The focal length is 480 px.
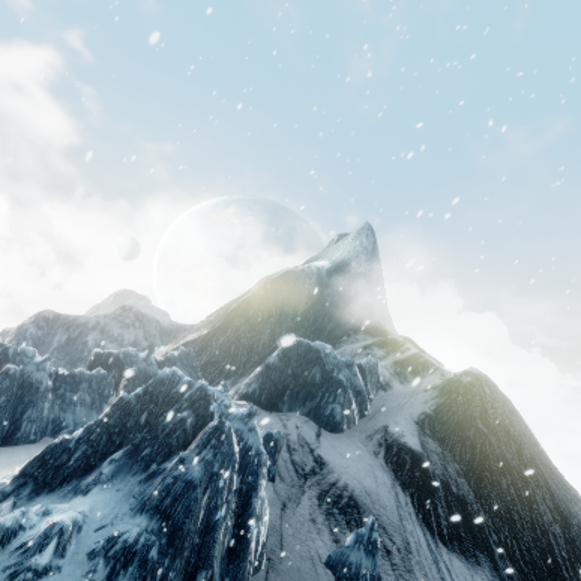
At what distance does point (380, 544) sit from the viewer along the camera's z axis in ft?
47.3

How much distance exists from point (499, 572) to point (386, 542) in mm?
4304

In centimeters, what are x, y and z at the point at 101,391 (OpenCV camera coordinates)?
(-1069, 597, 2858)

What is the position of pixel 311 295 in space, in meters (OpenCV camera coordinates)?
(2.20, 0.70, 45.11)

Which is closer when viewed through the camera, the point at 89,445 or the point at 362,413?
the point at 89,445

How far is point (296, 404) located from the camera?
862 inches

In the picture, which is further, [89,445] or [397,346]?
[397,346]

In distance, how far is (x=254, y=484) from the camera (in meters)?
14.3

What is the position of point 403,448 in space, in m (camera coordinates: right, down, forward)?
(4.73, 6.63, 19.36)

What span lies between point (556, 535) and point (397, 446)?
22.2 feet

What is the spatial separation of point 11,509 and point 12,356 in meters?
16.1

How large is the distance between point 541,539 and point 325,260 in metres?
38.8

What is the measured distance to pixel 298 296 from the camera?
145ft

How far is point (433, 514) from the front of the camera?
54.8 feet

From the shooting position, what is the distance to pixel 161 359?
3443 centimetres

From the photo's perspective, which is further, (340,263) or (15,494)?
(340,263)

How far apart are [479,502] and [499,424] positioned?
497 centimetres

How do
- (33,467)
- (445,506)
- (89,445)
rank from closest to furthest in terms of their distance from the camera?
(33,467)
(89,445)
(445,506)

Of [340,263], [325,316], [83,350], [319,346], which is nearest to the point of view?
[319,346]

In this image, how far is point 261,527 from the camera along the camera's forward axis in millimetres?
13578

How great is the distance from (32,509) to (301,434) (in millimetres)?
10362

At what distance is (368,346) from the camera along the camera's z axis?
107ft

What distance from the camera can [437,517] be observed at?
16631 millimetres
